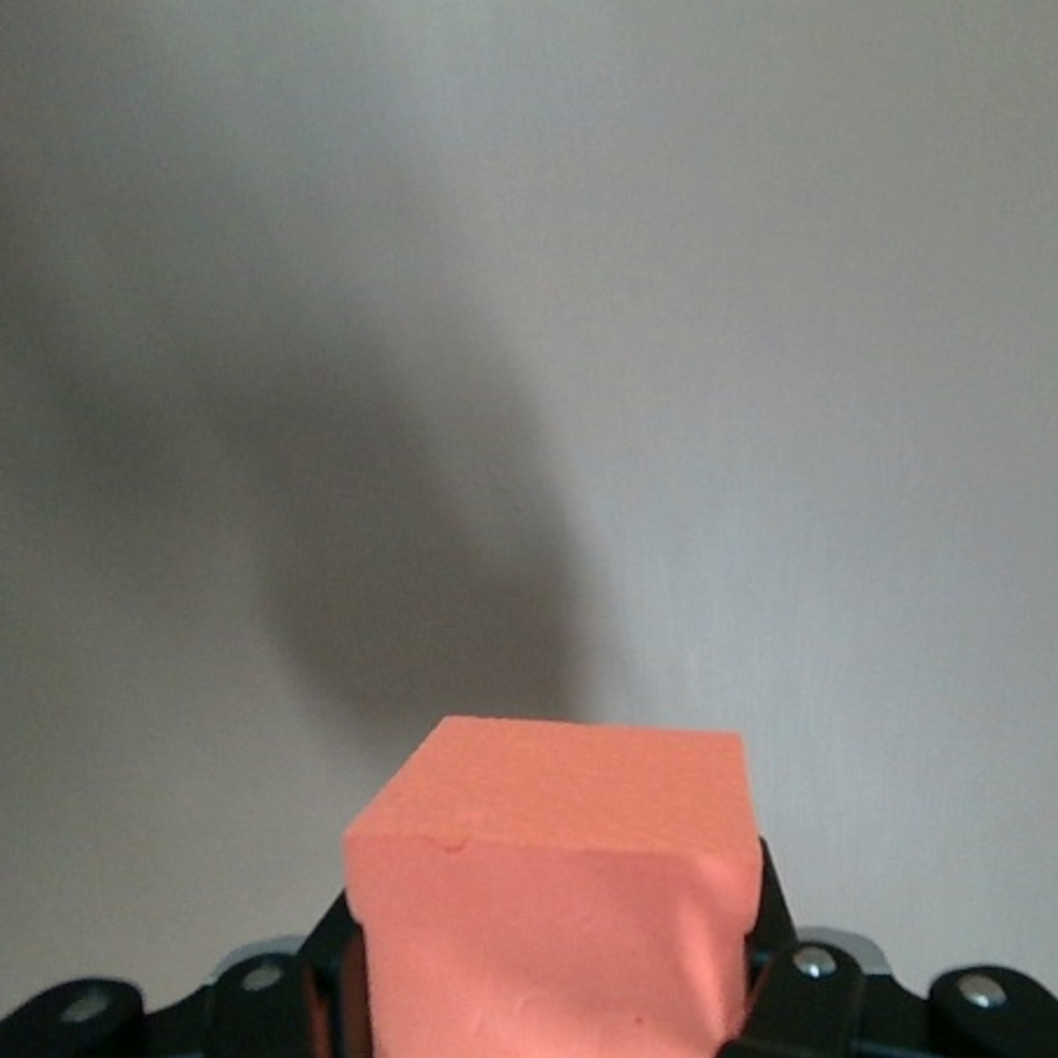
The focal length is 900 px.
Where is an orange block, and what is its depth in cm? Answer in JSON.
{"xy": [554, 880], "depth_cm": 12.1}
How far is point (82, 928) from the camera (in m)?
0.262
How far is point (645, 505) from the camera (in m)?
0.266
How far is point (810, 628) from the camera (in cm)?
27.3
